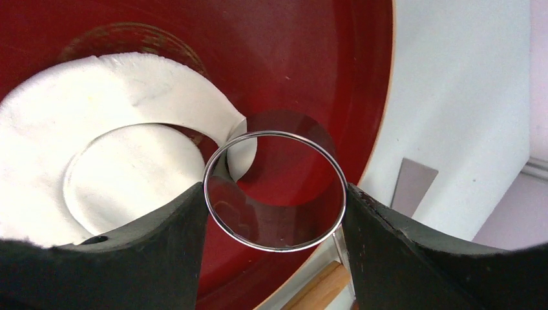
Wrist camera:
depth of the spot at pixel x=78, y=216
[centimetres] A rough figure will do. 13 cm
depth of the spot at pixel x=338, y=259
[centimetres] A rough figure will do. 26 cm
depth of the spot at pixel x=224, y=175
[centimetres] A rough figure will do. 15 cm
